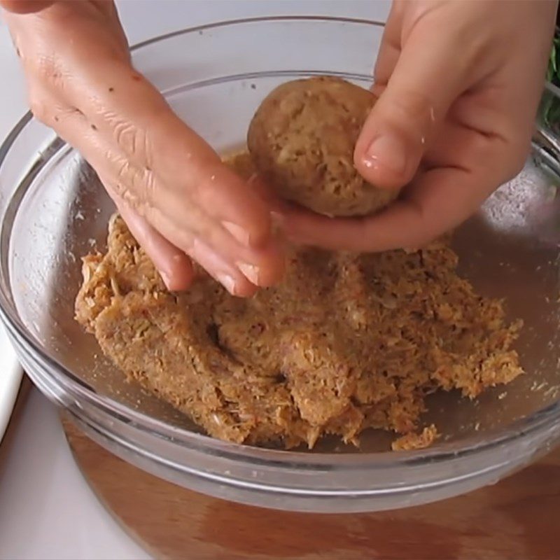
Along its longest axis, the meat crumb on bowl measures 7.5 inches.
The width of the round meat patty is 2.3 inches.
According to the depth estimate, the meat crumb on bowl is 22.9 inches from the camera.
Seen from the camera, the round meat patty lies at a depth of 21.1 inches.
